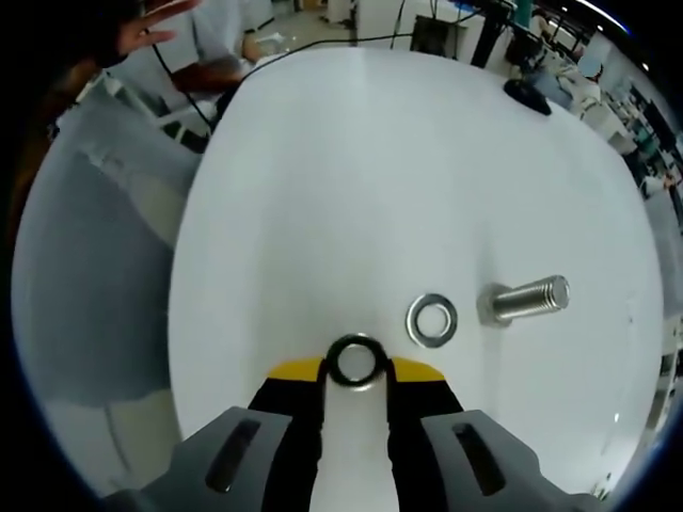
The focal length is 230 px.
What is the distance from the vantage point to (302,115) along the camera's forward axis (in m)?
0.186

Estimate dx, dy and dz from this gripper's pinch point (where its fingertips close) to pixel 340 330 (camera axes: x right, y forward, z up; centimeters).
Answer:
(-0.8, 0.7, 2.0)

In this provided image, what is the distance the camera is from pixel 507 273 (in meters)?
0.141

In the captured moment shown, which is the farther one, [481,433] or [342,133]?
[342,133]

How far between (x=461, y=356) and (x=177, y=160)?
294 mm

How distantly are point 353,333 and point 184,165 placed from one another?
0.724 feet

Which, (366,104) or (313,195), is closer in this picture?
(313,195)

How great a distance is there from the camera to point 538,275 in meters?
0.139

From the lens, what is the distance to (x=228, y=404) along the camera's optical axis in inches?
4.63

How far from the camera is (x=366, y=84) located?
0.203 metres

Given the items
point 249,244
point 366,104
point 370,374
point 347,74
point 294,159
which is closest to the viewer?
point 370,374

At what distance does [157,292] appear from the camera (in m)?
0.143

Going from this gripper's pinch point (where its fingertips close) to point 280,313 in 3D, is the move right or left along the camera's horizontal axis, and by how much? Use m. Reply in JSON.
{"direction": "left", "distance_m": 0.047}

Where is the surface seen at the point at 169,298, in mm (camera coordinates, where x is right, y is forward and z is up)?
(-144, 139, -30)

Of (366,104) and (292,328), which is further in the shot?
(366,104)

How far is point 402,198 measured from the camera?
0.157m

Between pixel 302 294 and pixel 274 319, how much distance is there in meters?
0.024

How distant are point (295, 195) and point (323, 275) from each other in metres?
0.064

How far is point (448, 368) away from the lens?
12.4cm

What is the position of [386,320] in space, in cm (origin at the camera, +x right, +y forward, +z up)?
(2.4, 13.4, -3.6)

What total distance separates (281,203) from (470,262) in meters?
0.142

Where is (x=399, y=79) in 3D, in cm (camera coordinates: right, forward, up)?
(6.4, 20.9, 22.6)

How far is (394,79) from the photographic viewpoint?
0.684 ft

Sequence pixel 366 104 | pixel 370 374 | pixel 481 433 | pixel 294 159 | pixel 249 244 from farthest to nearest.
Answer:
pixel 366 104
pixel 294 159
pixel 249 244
pixel 370 374
pixel 481 433

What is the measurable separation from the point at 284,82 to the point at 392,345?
0.307m

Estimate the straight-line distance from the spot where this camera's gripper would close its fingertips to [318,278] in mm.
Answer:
58

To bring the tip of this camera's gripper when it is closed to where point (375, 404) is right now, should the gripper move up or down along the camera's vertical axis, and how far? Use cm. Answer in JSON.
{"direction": "down", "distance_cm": 2.7}
